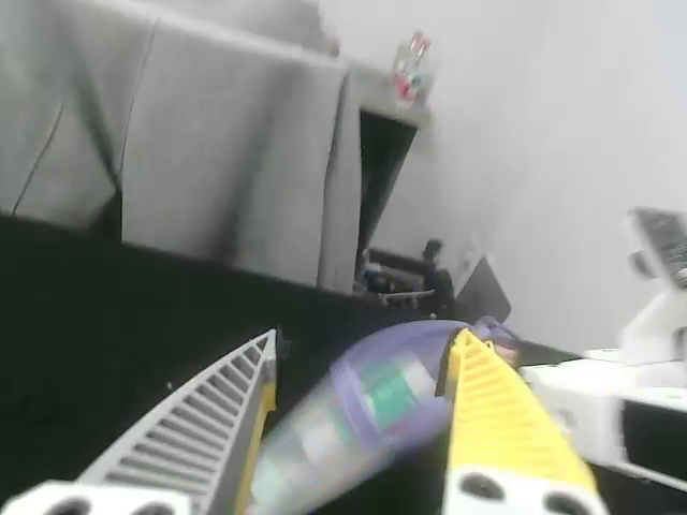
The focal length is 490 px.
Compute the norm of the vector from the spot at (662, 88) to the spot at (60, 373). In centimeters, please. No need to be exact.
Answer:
128 cm
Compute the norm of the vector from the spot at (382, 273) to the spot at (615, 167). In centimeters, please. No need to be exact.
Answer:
79 cm
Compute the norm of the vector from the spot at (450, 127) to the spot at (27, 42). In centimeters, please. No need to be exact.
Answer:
142 cm
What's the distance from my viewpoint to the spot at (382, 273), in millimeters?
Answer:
1735 mm
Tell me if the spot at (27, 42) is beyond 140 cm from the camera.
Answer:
No
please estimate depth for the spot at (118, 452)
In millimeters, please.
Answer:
83 mm
